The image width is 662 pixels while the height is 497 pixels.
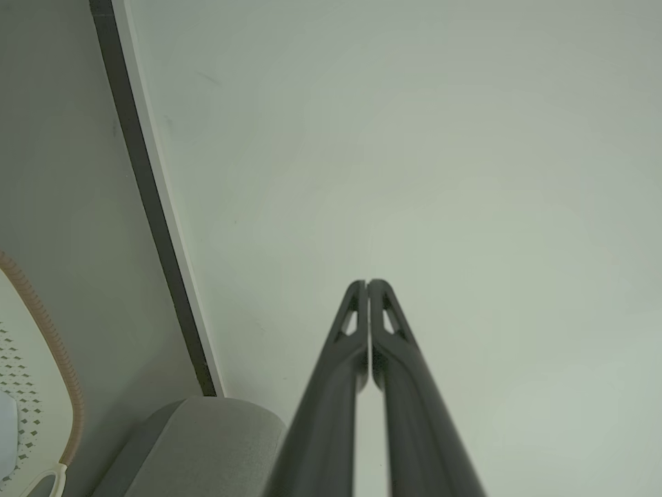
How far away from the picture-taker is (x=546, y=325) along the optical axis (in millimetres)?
785

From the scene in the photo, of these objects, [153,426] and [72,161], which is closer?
[72,161]

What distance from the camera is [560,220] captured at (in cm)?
67.8

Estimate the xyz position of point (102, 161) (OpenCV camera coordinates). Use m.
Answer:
(-0.420, -0.161, 0.655)

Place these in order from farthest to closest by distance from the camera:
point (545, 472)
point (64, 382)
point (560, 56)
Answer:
1. point (545, 472)
2. point (560, 56)
3. point (64, 382)

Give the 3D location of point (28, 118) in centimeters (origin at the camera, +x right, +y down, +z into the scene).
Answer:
(-44.1, -19.0, 51.6)

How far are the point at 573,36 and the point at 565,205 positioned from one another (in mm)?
312

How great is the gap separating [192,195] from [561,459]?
1332mm

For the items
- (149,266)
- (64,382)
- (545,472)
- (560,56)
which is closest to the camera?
(64,382)

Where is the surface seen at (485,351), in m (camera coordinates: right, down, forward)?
(0.405, 0.271, 0.837)

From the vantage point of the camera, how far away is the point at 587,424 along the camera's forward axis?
902 mm

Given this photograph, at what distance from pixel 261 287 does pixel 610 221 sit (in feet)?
2.630

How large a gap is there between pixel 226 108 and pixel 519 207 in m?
0.624

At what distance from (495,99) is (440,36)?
148 millimetres

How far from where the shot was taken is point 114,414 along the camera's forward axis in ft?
2.216

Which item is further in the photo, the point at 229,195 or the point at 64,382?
the point at 229,195

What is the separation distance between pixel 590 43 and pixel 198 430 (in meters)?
1.034

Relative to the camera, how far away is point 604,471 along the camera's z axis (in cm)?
97.8

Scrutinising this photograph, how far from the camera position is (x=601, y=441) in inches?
36.42

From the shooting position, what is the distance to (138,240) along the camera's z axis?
75.6cm

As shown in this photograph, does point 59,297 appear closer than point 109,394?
Yes

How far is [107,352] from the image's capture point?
0.665 metres

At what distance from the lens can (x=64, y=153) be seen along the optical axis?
1.890 feet
